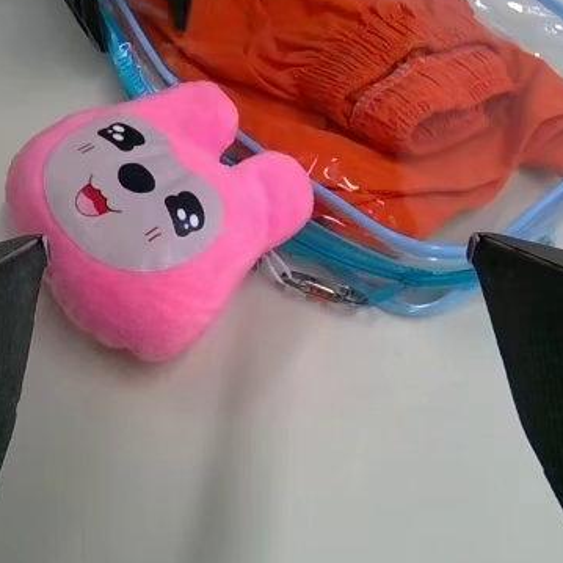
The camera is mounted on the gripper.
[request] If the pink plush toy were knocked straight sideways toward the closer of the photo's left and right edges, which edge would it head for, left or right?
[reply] Left
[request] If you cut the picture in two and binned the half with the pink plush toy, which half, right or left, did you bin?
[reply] Left
